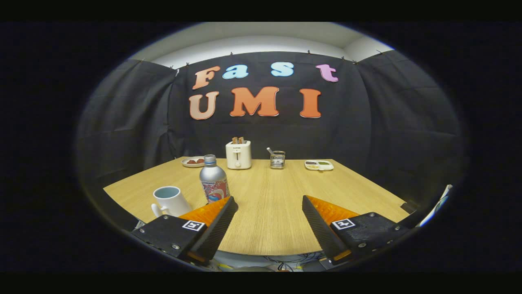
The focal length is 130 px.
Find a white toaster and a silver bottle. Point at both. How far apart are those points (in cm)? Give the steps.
White toaster: pixel (238, 154), depth ≈ 74.2 cm
Silver bottle: pixel (213, 180), depth ≈ 28.5 cm
Offset in the image plane ≈ 5.6 cm
Depth offset = 74.2 - 28.5 = 45.7 cm
Distance = √(offset in the image plane² + depth offset²) = √(5.6² + 45.7²) = 46.0 cm
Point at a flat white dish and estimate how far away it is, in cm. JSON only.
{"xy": [319, 165], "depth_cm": 73.0}
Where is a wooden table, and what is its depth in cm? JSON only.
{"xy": [269, 212], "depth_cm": 33.8}
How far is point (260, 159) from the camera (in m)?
0.981
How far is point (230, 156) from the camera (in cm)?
74.0
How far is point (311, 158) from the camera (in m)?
0.934
